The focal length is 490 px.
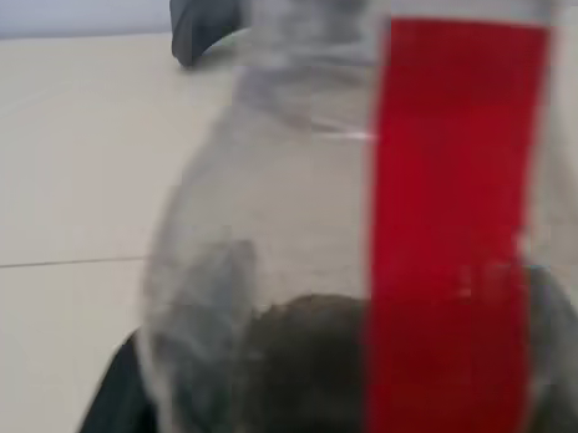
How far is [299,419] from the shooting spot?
5.9cm

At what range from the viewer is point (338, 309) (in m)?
0.094

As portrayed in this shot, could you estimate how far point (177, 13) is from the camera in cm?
37.6

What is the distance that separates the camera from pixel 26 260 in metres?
0.235

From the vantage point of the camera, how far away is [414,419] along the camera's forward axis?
59 millimetres

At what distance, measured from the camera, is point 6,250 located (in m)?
0.243

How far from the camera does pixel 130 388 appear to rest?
0.067 metres
